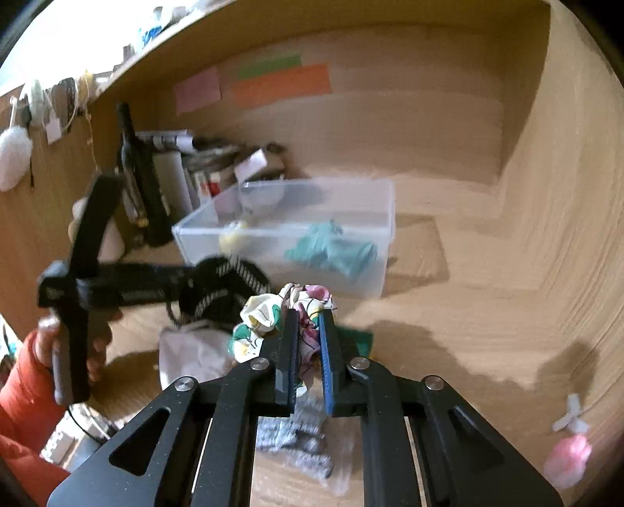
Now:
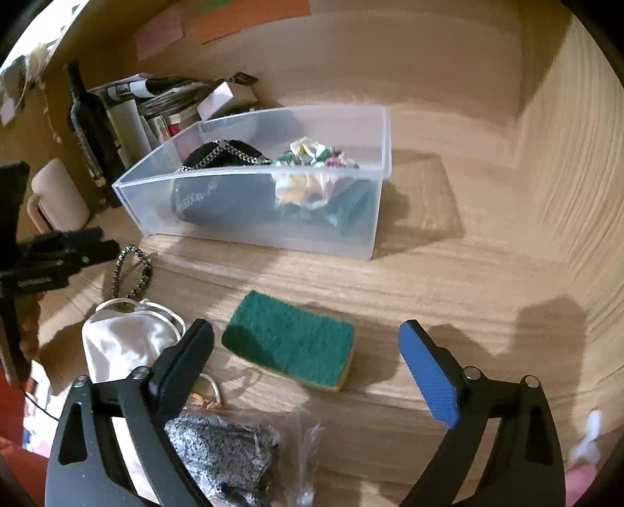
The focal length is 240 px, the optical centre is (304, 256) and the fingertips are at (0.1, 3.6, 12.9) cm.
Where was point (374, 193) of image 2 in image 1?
[382, 251]
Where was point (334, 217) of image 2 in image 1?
[347, 267]
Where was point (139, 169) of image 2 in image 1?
[194, 219]
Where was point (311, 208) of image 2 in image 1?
[330, 261]
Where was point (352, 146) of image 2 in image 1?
[363, 212]
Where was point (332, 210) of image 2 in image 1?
[346, 263]
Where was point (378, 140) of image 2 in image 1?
[385, 208]
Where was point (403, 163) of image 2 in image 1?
[404, 226]
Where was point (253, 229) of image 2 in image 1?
[284, 276]
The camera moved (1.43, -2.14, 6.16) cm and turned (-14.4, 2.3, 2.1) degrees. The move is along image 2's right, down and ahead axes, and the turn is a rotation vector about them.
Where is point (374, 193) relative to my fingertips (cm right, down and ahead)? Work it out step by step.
Same point in image 1: (382, 251)
Lens distortion: small
Without the rotation = (382, 251) rotated by (14.4, -2.3, -2.1) degrees = (373, 187)
Parallax in y = 187 − 193 = -6 px, too small to triangulate
Estimated depth ≈ 12.5 cm
Right of the camera ≈ 3.9 cm
Down from the camera ≈ -3.5 cm
From the fingertips = (right, down, depth) − fingertips = (3.9, -3.5, 12.5) − (0.1, 3.6, 12.9) = (3.8, -7.1, -0.4) cm
Between the fingers? no
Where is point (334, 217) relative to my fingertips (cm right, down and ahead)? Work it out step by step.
Same point in image 1: (347, 267)
Lens distortion: too large to triangulate
Estimated depth ≈ 15.0 cm
Right of the camera = (x − centre x) × depth ÷ focal length = (334 − 304) × 15.0 ÷ 240 = 1.9 cm
Down from the camera = (y − centre y) × depth ÷ focal length = (217 − 256) × 15.0 ÷ 240 = -2.4 cm
From the fingertips = (right, down, depth) − fingertips = (1.9, -2.4, 15.0) − (0.1, 3.6, 12.9) = (1.8, -6.0, 2.1) cm
Between the fingers? no
